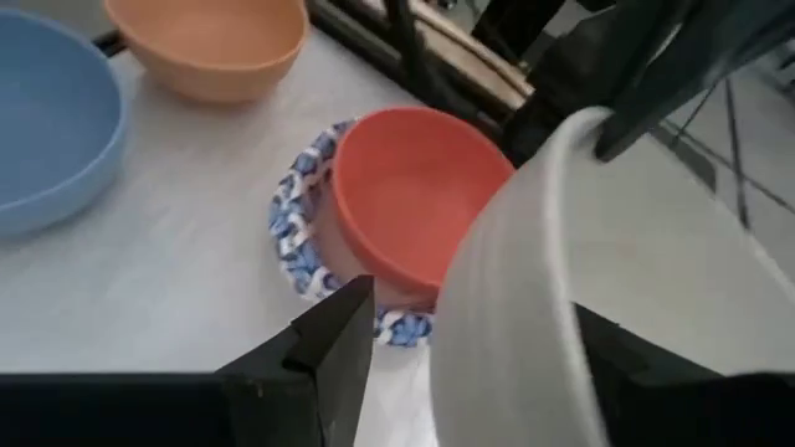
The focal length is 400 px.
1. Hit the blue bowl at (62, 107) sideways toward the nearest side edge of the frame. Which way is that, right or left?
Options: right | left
left
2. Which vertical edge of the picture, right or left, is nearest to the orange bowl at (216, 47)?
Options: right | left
left
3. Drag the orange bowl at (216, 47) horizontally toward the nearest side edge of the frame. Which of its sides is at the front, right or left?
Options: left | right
left
